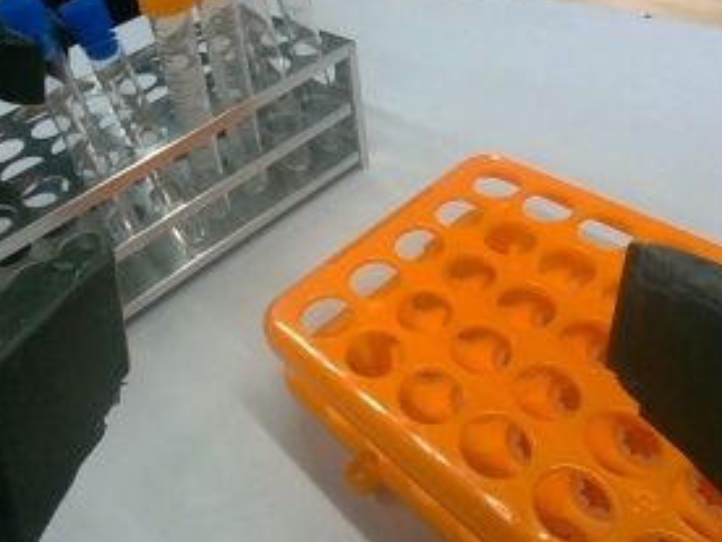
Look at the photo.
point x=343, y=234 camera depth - 29 centimeters
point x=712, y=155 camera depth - 30 centimeters
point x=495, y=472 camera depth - 15 centimeters
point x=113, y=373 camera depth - 8 centimeters
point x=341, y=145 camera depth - 32 centimeters
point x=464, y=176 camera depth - 23 centimeters
